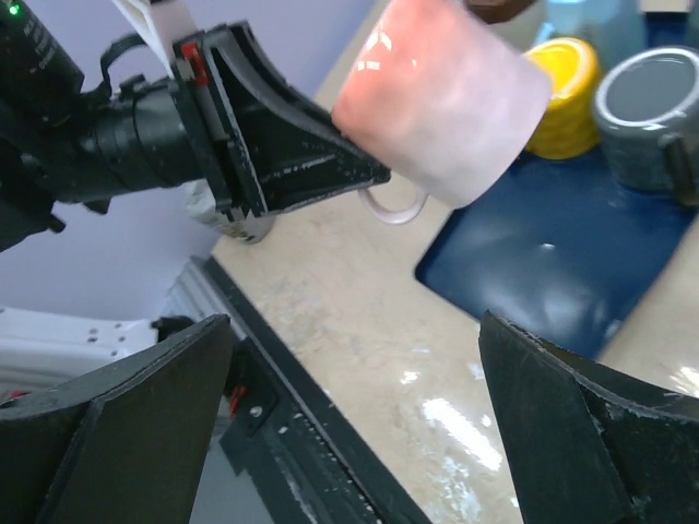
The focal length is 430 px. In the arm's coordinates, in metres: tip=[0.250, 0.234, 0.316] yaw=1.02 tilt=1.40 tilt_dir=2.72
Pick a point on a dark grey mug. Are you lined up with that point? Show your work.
Dark grey mug: at (647, 98)
Where the gripper would land if it went straight down: (564, 420)
Offset right in the picture ≈ 0.128 m
Offset up in the picture ≈ 0.217 m
Picture right, in the arm's axes = (cos(yaw), sin(yaw)) = (cos(1.02), sin(1.02)) = (0.523, 0.852)
Picture up, in the arm's axes = (-sin(yaw), cos(yaw)) = (-0.852, 0.523)
Move = offset right × picture right + offset up × picture up = 0.128 × (0.523, 0.852) + 0.217 × (-0.852, 0.523) = (-0.118, 0.223) m
New position = tip + move = (0.250, 0.234) + (-0.118, 0.223) = (0.132, 0.457) m
Length of the move = √((-0.118)² + 0.223²) = 0.252 m
Lined up (within 0.02 m)? 0.252 ≥ 0.02, so no
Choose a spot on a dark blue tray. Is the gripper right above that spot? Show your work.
Dark blue tray: at (559, 250)
Where the gripper would land if it went straight down: (564, 420)
Offset right in the picture ≈ 0.029 m
Offset up in the picture ≈ 0.156 m
Picture right, in the arm's axes = (cos(yaw), sin(yaw)) = (cos(1.02), sin(1.02)) = (0.523, 0.852)
Picture up, in the arm's axes = (-sin(yaw), cos(yaw)) = (-0.852, 0.523)
Move = offset right × picture right + offset up × picture up = 0.029 × (0.523, 0.852) + 0.156 × (-0.852, 0.523) = (-0.118, 0.106) m
New position = tip + move = (0.250, 0.234) + (-0.118, 0.106) = (0.132, 0.340) m
Length of the move = √((-0.118)² + 0.106²) = 0.159 m
Lined up (within 0.02 m)? 0.159 ≥ 0.02, so no
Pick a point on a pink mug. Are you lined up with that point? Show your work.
Pink mug: at (440, 100)
Where the gripper would land if it went straight down: (564, 420)
Offset right in the picture ≈ 0.031 m, after correcting for the viewing angle (in raw pixels, the point is left of the landing spot)
Offset up in the picture ≈ 0.112 m
Picture right, in the arm's axes = (cos(yaw), sin(yaw)) = (cos(1.02), sin(1.02)) = (0.523, 0.852)
Picture up, in the arm's axes = (-sin(yaw), cos(yaw)) = (-0.852, 0.523)
Move = offset right × picture right + offset up × picture up = 0.031 × (0.523, 0.852) + 0.112 × (-0.852, 0.523) = (-0.079, 0.085) m
New position = tip + move = (0.250, 0.234) + (-0.079, 0.085) = (0.171, 0.319) m
Length of the move = √((-0.079)² + 0.085²) = 0.116 m
Lined up (within 0.02 m)? 0.116 ≥ 0.02, so no
